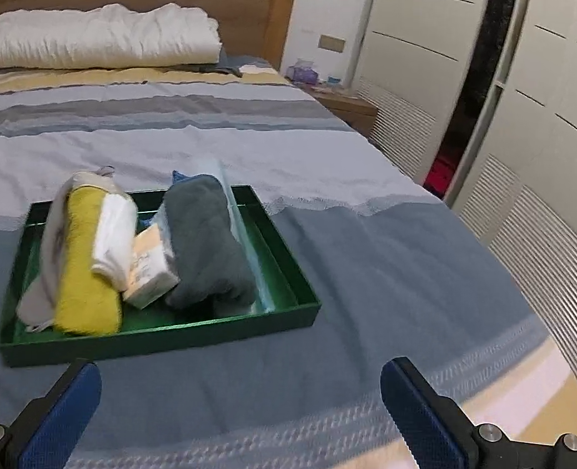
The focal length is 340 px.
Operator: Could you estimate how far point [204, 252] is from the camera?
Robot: 318mm.
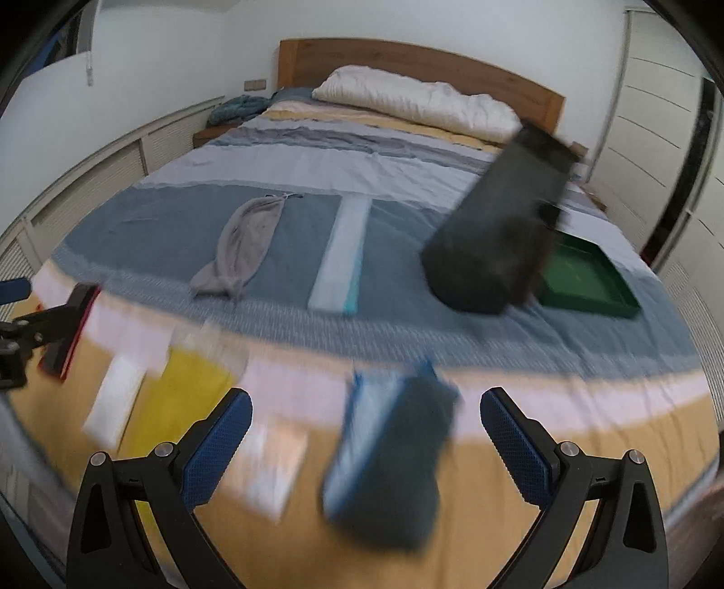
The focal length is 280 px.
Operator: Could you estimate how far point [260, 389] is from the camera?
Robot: 282mm.
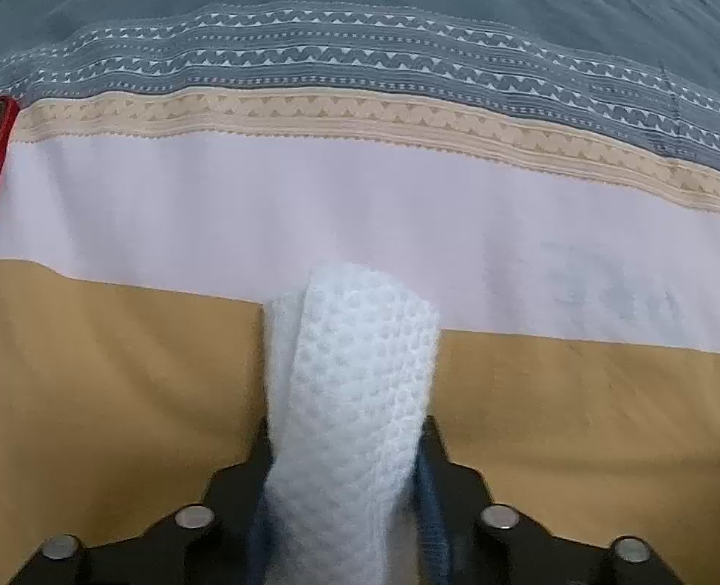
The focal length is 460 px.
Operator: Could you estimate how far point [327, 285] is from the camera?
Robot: 96mm.
